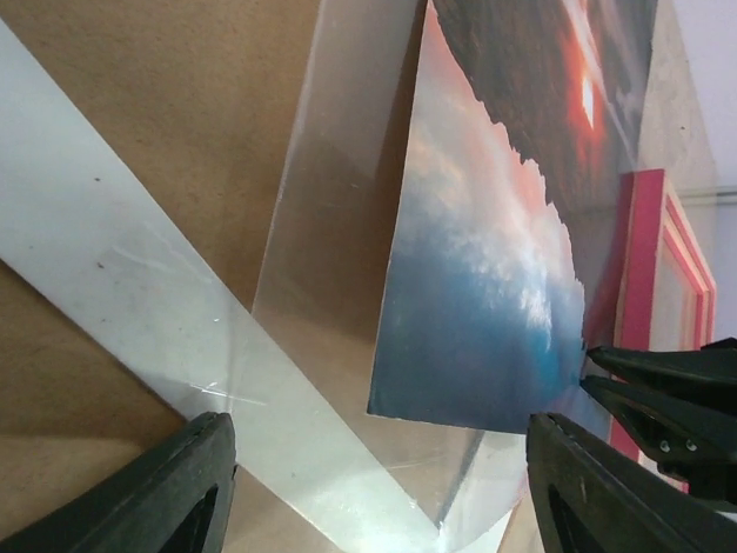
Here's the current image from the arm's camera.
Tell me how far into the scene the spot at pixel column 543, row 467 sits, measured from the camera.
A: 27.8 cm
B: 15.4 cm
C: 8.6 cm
C
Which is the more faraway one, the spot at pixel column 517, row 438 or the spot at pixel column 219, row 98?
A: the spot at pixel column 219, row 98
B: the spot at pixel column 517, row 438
B
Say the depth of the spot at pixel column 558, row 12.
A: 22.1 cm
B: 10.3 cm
A
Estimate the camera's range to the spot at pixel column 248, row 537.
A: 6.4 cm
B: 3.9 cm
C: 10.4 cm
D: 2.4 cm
C
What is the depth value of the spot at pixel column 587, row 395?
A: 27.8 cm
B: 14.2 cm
A
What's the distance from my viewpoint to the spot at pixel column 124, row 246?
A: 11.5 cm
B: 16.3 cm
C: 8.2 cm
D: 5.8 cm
C
